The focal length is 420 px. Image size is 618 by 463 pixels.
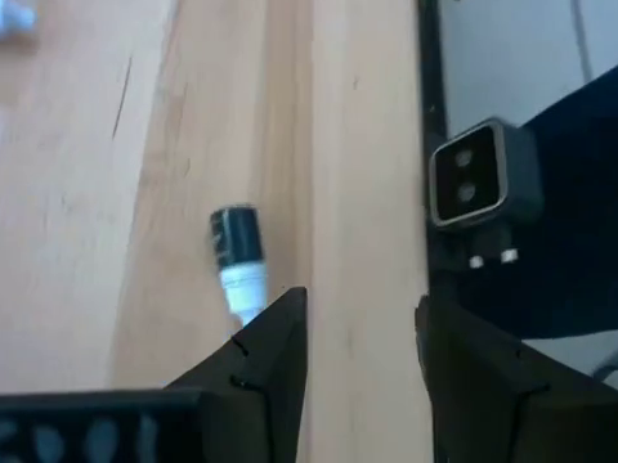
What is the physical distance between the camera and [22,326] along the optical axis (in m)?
0.141

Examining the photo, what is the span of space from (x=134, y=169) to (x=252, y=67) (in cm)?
7.7

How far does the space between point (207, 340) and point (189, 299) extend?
0.057 feet

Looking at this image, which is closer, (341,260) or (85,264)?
(85,264)

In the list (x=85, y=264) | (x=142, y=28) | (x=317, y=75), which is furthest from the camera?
(x=317, y=75)

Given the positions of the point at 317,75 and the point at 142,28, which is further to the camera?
the point at 317,75

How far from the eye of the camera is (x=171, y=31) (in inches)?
7.53

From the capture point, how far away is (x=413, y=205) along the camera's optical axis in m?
0.221

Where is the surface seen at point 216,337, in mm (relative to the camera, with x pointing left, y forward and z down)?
(36, 164, 42)

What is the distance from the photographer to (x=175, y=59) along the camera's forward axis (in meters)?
0.188

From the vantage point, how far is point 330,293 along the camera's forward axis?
0.188 m

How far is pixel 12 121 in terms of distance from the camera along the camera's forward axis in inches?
6.15

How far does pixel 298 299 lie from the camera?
0.097 metres

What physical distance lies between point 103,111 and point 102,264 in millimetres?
62

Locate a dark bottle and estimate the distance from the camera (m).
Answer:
(236, 252), 0.161 m

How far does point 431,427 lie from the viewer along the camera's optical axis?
0.191 metres

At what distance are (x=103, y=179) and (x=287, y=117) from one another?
3.43 inches

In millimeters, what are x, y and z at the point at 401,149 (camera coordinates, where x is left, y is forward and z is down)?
(-51, 227, -45)
